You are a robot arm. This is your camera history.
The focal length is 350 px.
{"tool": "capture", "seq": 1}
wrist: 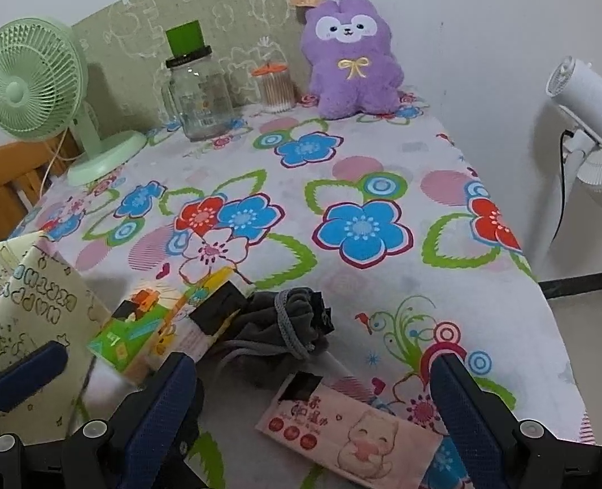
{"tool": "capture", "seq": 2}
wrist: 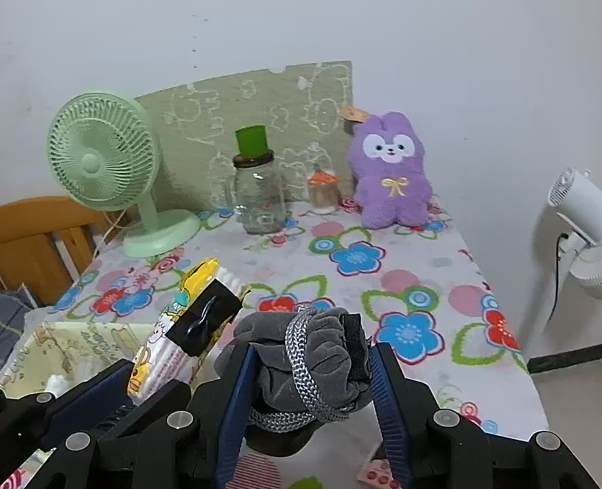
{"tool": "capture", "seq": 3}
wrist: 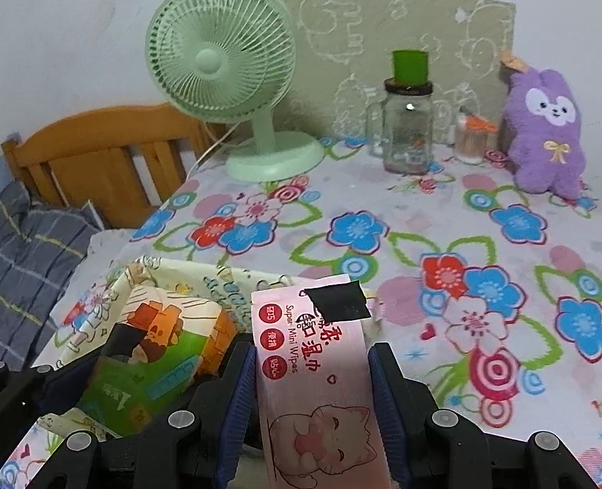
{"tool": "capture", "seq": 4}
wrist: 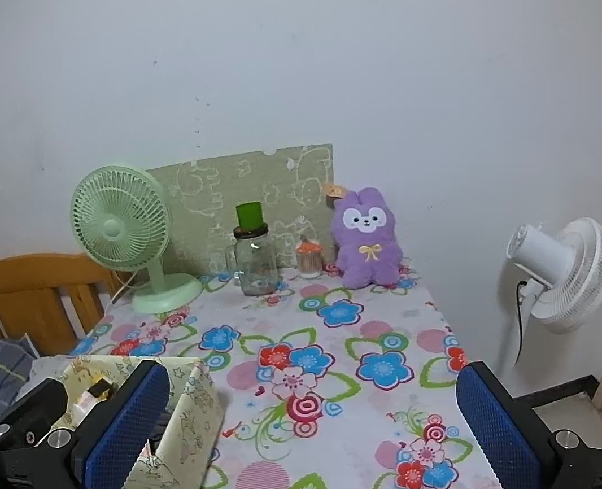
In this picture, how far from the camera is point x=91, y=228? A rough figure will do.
58 cm
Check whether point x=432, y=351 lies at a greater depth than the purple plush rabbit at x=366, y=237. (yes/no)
No
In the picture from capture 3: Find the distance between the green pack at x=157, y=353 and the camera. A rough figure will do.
13 cm
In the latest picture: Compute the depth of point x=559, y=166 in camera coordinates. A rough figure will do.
74 cm
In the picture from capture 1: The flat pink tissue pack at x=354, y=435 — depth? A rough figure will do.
15 cm
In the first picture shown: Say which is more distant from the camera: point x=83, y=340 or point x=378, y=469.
Point x=83, y=340
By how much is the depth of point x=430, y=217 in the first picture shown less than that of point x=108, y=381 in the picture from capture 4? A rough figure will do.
10 cm
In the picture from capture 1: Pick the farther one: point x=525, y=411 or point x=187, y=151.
Point x=187, y=151
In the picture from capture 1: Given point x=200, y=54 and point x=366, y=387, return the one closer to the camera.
Point x=366, y=387
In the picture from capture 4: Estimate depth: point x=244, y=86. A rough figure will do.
71 cm
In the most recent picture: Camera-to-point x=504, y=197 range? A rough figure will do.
77 cm
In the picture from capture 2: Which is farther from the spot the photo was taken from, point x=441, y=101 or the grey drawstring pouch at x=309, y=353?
Point x=441, y=101
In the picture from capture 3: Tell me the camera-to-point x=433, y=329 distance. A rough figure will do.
29 cm
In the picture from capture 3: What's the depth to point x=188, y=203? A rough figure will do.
52 cm
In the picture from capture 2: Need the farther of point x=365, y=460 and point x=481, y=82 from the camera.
Point x=481, y=82
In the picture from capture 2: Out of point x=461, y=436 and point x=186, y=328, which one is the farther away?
Point x=186, y=328
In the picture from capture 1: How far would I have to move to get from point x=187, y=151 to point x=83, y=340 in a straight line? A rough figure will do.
35 cm
